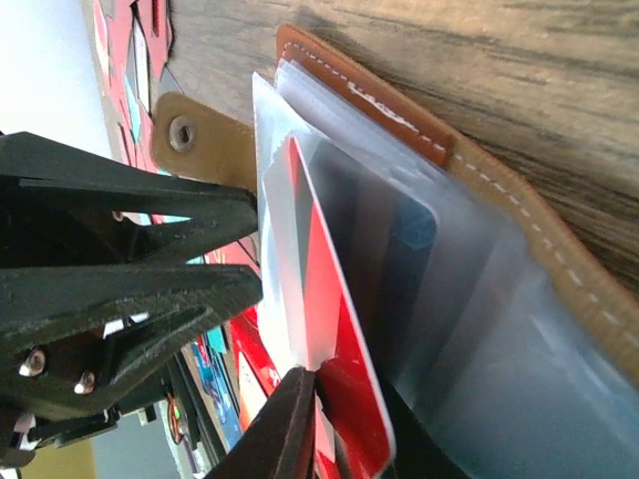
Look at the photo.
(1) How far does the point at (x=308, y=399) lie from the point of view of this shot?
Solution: 78 millimetres
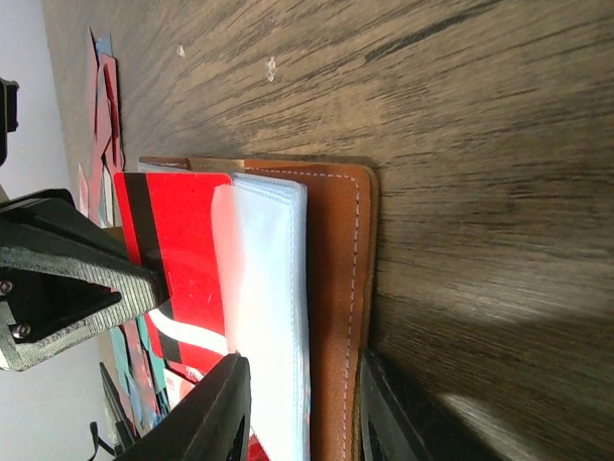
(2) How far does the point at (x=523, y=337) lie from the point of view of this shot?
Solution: 66 millimetres
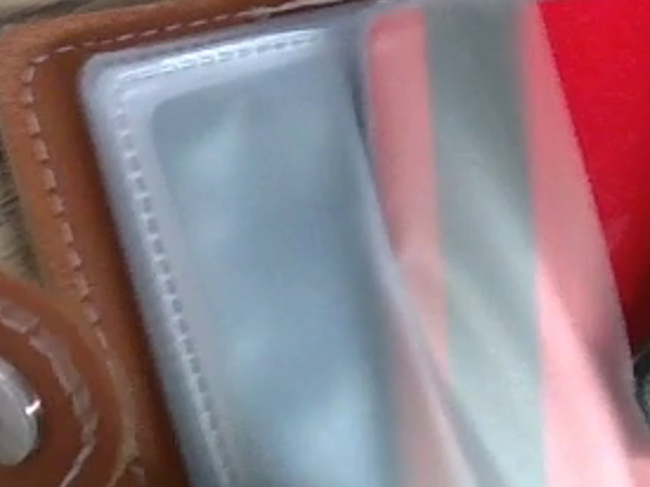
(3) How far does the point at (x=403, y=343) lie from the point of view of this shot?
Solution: 100 millimetres
